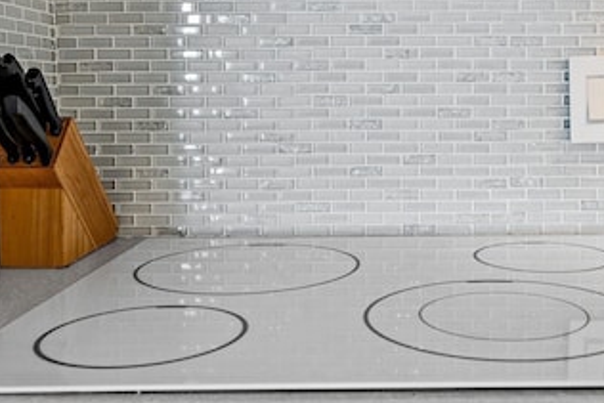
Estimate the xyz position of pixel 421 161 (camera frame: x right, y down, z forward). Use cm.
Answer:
(20, -7, 127)

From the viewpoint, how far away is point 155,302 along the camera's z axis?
983 mm

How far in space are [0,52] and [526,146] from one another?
32.6 inches

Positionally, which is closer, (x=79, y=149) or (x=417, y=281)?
(x=417, y=281)

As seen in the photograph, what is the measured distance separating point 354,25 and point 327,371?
69cm

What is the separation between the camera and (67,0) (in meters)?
1.30

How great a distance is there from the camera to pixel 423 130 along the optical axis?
4.12 ft

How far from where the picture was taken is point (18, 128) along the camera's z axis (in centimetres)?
110

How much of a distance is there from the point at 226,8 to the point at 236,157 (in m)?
0.25

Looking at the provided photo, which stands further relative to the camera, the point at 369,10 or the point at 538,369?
the point at 369,10

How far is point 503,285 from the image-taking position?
98cm

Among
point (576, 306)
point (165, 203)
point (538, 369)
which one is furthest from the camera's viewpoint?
point (165, 203)

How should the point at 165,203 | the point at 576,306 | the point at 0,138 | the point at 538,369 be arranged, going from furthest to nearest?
the point at 165,203 > the point at 0,138 > the point at 576,306 > the point at 538,369

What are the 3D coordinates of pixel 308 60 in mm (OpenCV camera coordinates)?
(12, -237, 1261)

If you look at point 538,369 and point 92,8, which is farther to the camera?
point 92,8

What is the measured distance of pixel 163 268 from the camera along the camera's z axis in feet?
3.75

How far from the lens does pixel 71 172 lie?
1196 mm

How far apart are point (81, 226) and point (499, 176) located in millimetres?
667

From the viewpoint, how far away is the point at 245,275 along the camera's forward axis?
3.55 ft

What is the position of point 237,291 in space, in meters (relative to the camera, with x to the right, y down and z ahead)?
(-0.08, 0.11, 1.01)

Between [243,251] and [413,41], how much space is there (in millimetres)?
438

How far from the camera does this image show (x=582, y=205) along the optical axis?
124cm

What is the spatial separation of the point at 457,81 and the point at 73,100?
644mm
